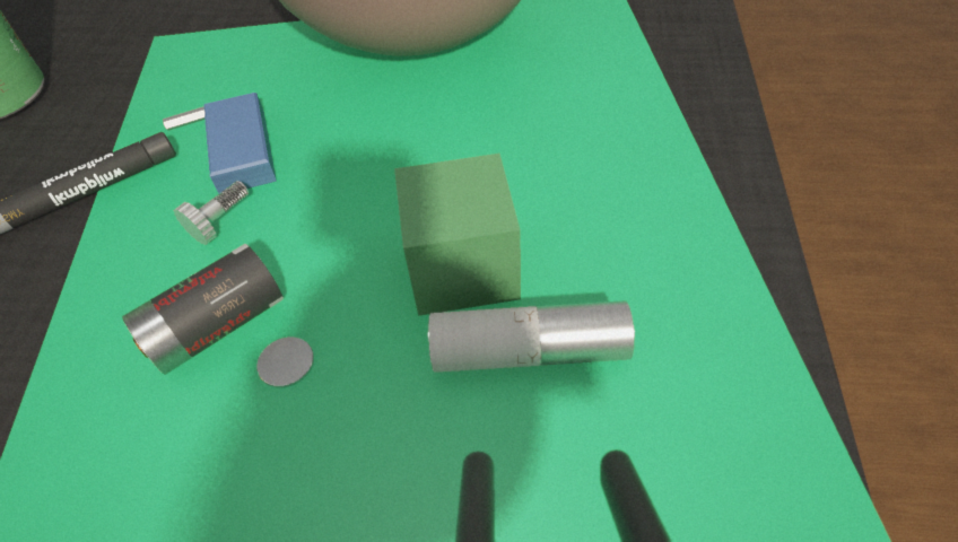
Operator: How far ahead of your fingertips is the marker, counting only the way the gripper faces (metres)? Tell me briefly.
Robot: About 0.174m.
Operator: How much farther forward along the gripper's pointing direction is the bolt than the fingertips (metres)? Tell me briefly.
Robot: 0.153m along the approach axis.
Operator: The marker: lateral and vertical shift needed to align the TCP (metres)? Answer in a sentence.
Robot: Move 0.196m left and 0.056m up.
